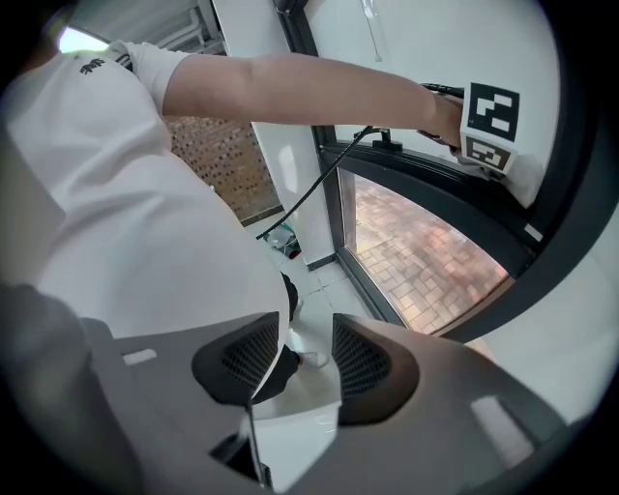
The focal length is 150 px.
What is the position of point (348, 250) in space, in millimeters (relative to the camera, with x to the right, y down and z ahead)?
(310, 52, 1075)

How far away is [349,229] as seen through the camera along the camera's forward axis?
1.029 m

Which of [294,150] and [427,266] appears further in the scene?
[427,266]

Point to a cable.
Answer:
(309, 191)

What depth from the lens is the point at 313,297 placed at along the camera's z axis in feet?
3.368

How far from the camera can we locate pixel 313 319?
91.0 centimetres

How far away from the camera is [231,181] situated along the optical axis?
1574mm

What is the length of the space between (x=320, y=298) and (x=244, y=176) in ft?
5.214

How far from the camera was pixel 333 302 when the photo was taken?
96.5 cm

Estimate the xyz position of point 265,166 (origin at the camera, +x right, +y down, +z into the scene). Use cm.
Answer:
(-50.7, -93.5, 161.5)

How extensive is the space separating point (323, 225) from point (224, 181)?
4.586 feet

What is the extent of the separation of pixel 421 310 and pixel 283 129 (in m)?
1.340

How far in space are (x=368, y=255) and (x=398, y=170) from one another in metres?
1.046

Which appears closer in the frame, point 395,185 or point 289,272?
point 395,185

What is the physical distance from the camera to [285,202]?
785 millimetres

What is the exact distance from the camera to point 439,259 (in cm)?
100.6

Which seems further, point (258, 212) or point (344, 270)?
point (258, 212)

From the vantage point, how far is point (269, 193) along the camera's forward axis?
1.838 meters
